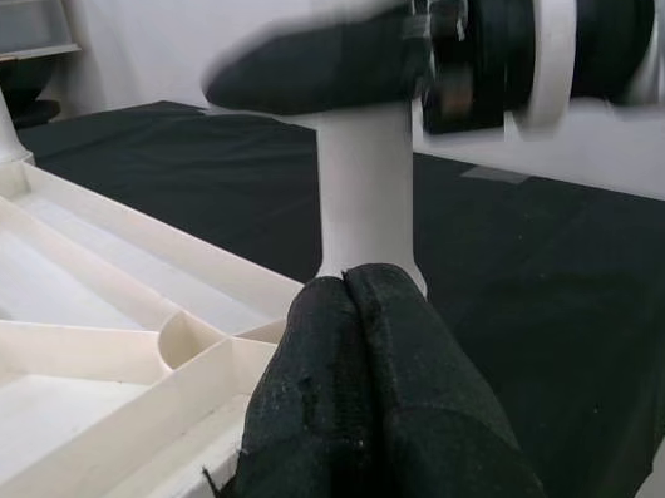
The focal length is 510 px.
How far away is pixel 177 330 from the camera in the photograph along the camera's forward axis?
0.213m

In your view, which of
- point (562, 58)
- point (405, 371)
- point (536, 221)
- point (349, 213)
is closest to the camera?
point (405, 371)

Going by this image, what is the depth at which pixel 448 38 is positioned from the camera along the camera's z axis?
151 millimetres

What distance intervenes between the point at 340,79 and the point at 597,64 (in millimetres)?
76

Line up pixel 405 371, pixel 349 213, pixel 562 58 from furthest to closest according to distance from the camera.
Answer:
pixel 349 213 > pixel 562 58 > pixel 405 371

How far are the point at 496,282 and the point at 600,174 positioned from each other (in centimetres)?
21.1

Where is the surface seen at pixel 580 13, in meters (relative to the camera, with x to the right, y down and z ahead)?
(0.070, -0.067, 0.149)

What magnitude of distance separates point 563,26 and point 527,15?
0.034ft

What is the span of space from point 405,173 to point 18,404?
0.625 ft

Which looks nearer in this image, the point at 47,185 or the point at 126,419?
the point at 126,419

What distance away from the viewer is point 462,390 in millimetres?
62

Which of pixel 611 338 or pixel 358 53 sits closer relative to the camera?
pixel 358 53

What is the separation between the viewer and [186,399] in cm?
18.4

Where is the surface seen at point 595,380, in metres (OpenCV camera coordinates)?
(0.131, 0.066, 0.264)

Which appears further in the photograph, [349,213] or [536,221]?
[536,221]

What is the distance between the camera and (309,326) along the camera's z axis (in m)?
0.074

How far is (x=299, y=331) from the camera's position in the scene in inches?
2.90

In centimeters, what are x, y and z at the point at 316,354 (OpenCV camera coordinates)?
(-0.2, 1.4, 6.7)

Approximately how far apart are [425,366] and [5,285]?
304mm

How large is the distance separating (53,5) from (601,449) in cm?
116.1

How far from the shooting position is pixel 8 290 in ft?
0.949

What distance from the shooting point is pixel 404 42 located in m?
0.152

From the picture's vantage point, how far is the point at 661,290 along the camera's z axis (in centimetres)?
33.4
